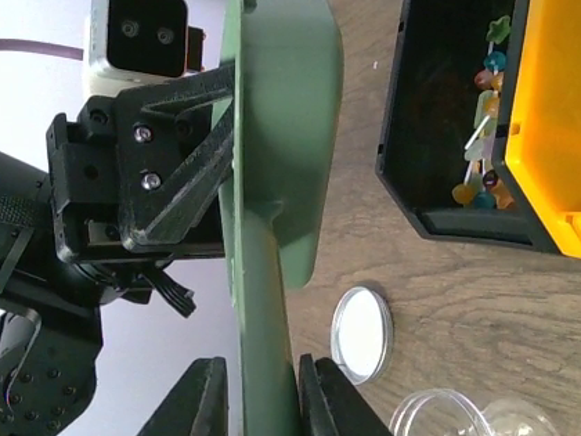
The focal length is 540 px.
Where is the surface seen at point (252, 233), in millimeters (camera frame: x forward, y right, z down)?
(117, -8, 3)

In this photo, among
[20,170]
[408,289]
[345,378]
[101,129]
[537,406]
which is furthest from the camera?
[408,289]

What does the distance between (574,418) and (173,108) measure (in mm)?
270

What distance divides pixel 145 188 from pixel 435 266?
28.3 cm

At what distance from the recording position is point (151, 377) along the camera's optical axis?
0.74 m

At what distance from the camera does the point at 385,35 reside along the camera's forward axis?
0.56m

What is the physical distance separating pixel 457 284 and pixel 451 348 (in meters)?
0.05

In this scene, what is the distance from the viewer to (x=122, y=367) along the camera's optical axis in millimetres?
720

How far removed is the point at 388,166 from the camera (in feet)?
1.30

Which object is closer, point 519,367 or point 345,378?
point 345,378

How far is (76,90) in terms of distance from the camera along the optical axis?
701mm

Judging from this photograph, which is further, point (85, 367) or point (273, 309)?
point (85, 367)

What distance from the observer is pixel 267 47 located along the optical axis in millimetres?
117

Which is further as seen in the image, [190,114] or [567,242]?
[567,242]

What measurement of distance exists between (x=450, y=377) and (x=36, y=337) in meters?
0.28

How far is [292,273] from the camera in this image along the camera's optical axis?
0.15 meters

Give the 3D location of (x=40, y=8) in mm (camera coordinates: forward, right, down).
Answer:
(682, -332, -278)

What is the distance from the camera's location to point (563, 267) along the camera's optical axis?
1.080 ft

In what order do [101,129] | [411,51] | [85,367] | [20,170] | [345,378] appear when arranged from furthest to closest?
1. [411,51]
2. [85,367]
3. [20,170]
4. [101,129]
5. [345,378]

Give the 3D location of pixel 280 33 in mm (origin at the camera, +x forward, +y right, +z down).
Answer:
(118, -2, -41)

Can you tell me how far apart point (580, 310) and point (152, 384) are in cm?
57.6

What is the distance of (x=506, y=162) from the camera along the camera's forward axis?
0.904 ft

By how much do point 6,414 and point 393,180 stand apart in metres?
0.29
